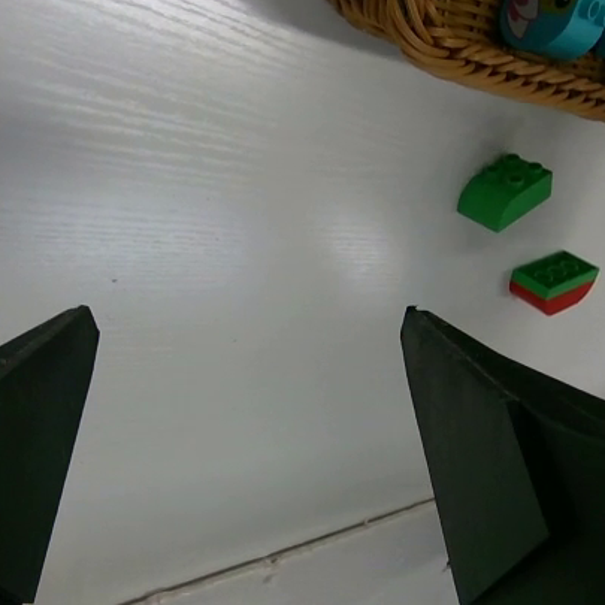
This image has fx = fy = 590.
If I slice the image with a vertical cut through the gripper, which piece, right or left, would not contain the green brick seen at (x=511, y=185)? left
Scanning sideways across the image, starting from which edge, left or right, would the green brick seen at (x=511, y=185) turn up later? left
